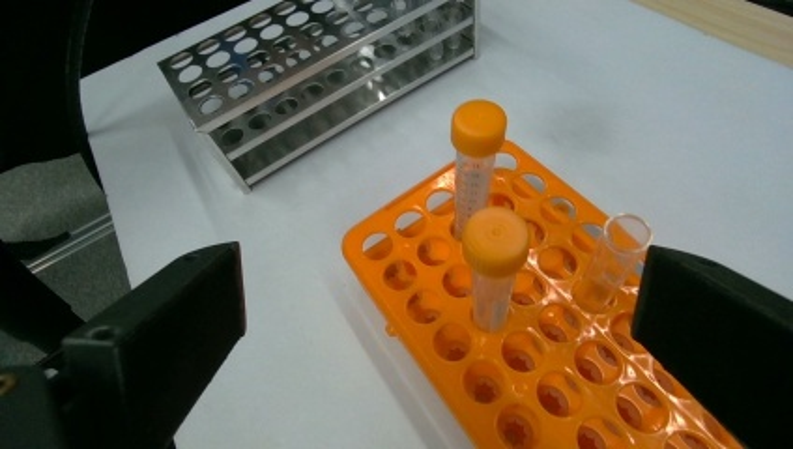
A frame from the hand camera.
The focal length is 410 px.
Input: If the hand sits mid-frame, which side of it, right or left, has less room to spare because of the orange plastic rack at (548, 384)?
Output: right
Input: Suppose the image is mirrored across its vertical midline. Is the orange plastic rack at (548, 384) then right or left of centre?
Output: left
